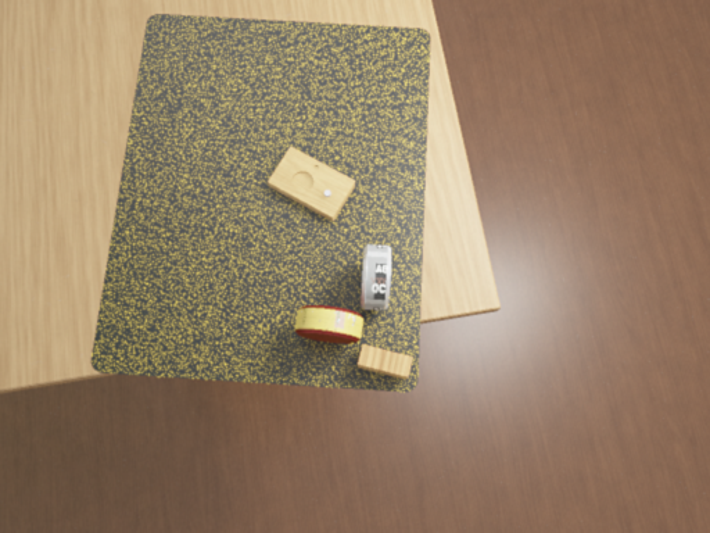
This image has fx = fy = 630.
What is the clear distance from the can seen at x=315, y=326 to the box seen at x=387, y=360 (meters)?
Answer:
0.006 m
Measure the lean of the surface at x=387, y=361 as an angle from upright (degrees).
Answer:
90 degrees
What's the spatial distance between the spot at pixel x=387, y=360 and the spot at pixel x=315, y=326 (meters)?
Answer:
0.107 m
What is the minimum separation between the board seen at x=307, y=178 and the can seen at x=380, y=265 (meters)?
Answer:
0.070 m
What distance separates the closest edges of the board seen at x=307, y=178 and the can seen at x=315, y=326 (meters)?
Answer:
0.136 m
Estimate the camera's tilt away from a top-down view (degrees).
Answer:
14 degrees
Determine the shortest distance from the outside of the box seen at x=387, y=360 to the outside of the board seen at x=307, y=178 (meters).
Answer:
0.183 m
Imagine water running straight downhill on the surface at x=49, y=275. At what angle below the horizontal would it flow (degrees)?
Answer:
0 degrees
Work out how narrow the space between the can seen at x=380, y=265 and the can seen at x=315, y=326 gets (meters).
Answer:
0.010 m
